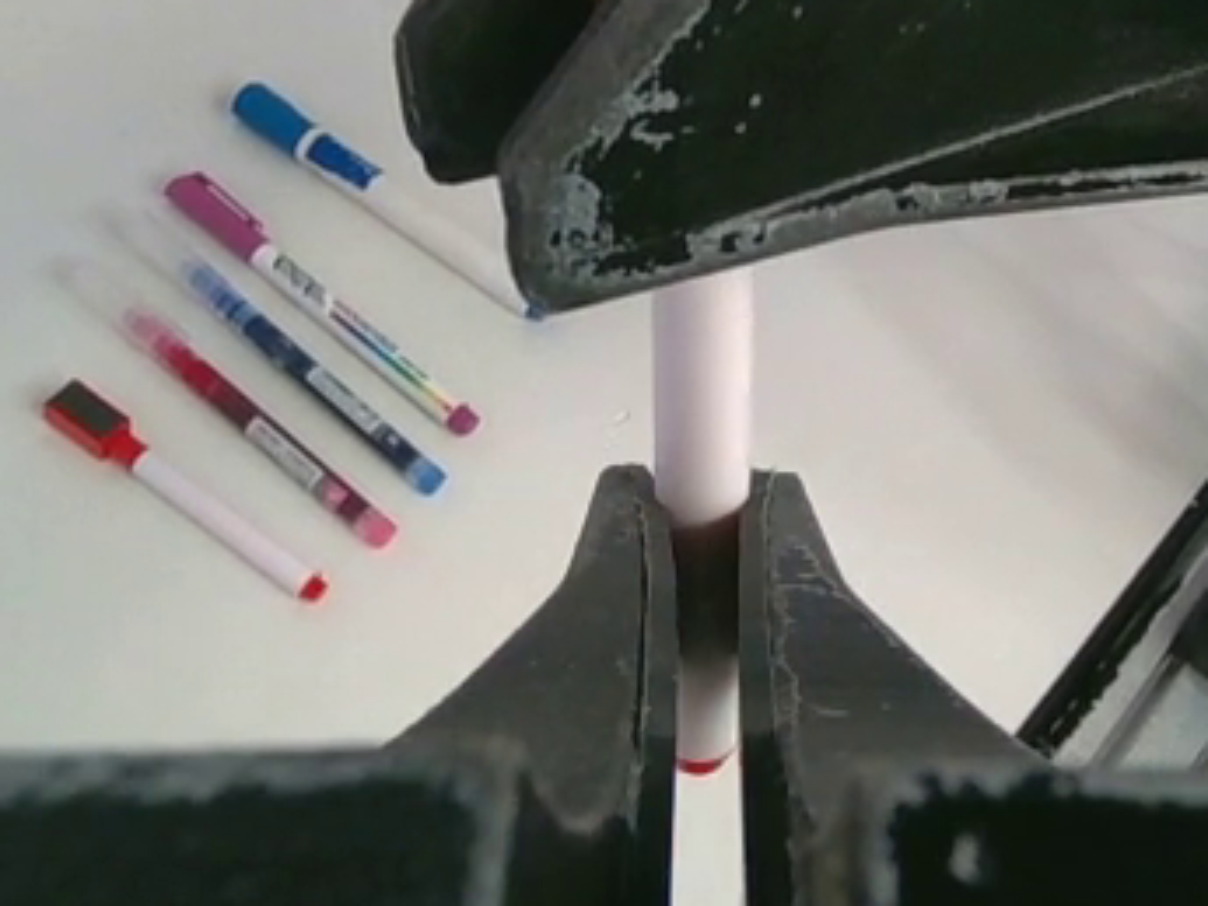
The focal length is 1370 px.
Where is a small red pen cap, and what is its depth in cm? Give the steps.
Location: (78, 411)
Edges: (54, 395), (134, 453)
Size in the image = sqrt((134 - 54)**2 + (453 - 395)**2) = 99 px
True size ~ 3.0 cm
Distance = focal length * true size / size in the image = 1370 * 3.0 / 99 = 41.5 cm
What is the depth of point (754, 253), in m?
0.098
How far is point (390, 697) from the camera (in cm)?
41.2
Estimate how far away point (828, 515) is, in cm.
50.1
